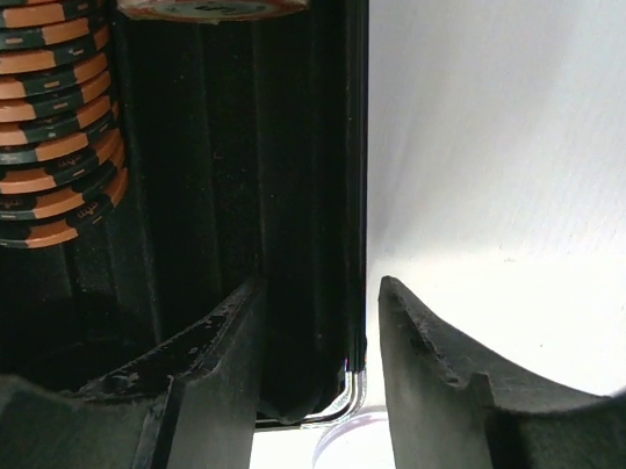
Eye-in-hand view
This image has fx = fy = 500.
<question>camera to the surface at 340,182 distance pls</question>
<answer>Maybe 13.1 cm.</answer>
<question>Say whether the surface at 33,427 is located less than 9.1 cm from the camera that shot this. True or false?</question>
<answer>True.</answer>
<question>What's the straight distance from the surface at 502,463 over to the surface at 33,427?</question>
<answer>~4.4 cm</answer>
